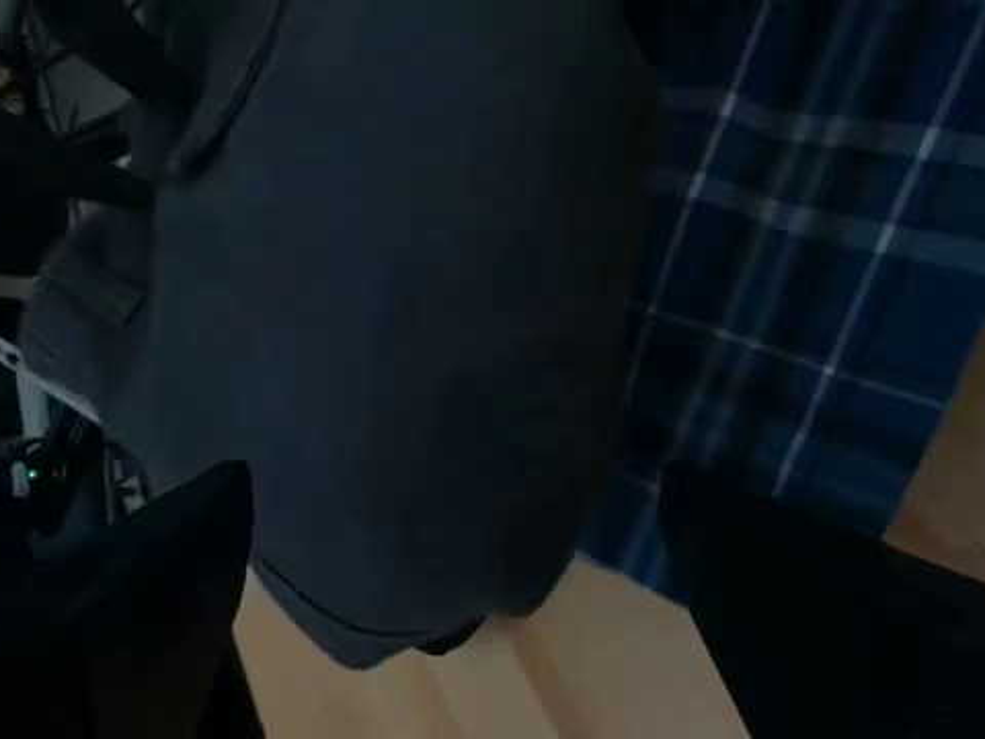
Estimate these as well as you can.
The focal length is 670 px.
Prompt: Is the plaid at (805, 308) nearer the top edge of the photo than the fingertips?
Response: Yes.

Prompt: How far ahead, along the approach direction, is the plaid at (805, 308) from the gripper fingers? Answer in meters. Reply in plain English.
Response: For the fingertips to be even with the plaid at (805, 308), the arm must advance 0.031 m.

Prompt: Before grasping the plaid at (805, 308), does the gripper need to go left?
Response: no

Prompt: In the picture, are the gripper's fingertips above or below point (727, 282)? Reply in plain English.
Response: The gripper's fingertips appear below point (727, 282) in the picture.

